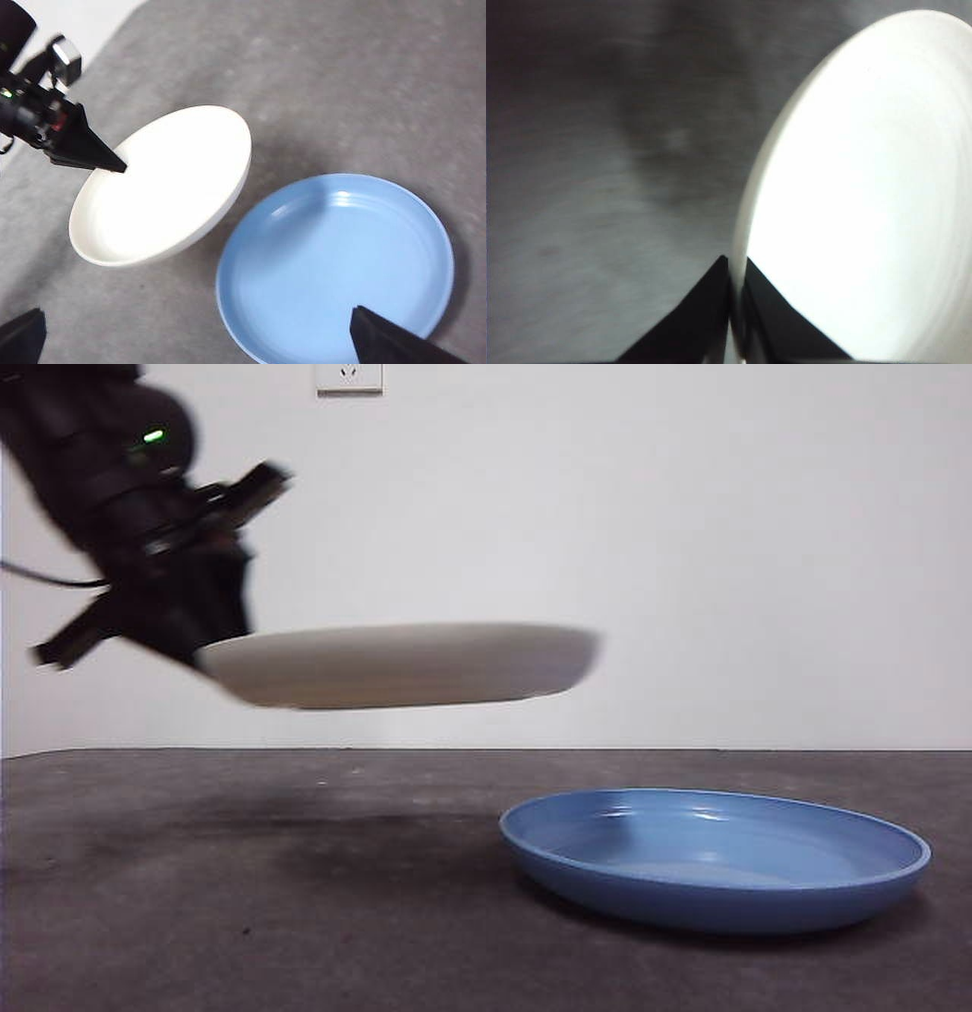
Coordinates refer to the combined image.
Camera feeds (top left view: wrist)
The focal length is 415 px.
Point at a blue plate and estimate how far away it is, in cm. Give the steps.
Location: (337, 273)
Edge pixels: (232, 337), (434, 213)
Span in pixels = √((434 − 232)² + (337 − 213)²) = 237 px
Actual span ≈ 19.8 cm
Depth = focal length × actual span / span in pixels = 415 × 19.8 / 237 = 34.7 cm
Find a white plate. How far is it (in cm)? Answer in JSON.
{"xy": [163, 186], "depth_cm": 43.2}
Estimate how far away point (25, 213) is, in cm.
68.4
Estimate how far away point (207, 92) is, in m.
0.636
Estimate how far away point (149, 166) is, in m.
0.446
